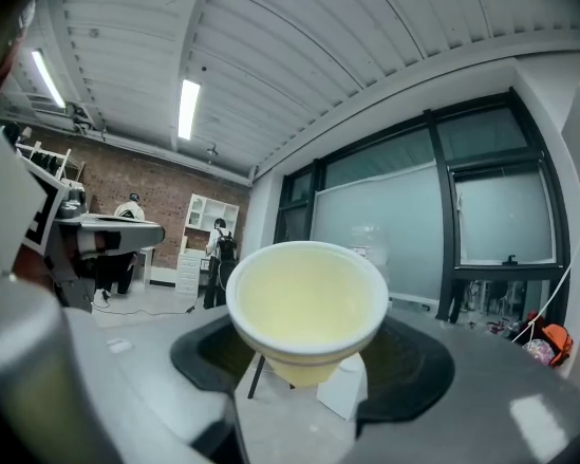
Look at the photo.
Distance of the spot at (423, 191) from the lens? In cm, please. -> ~109.6 centimetres.
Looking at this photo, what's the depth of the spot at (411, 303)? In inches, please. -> ~41.8 inches.
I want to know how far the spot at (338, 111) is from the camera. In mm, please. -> ~1567 millimetres.
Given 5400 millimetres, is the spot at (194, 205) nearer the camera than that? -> Yes.
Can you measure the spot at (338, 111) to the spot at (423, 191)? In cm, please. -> ~134.4 centimetres.
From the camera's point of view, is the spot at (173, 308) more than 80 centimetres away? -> Yes.
